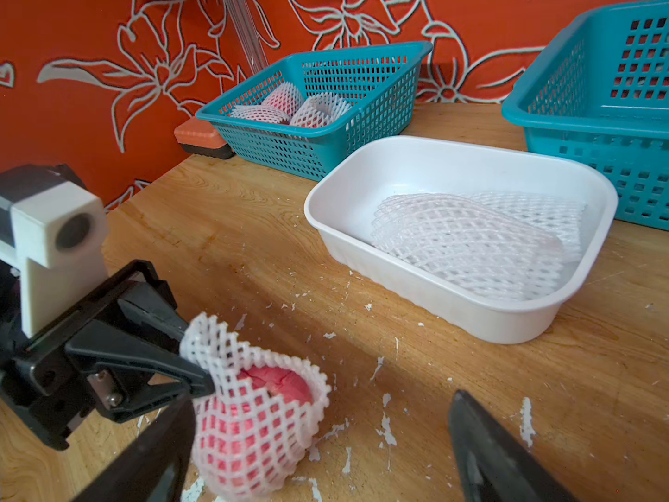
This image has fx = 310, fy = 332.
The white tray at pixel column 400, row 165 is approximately 16.8 centimetres in width.
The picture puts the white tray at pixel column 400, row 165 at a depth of 39.8 centimetres.
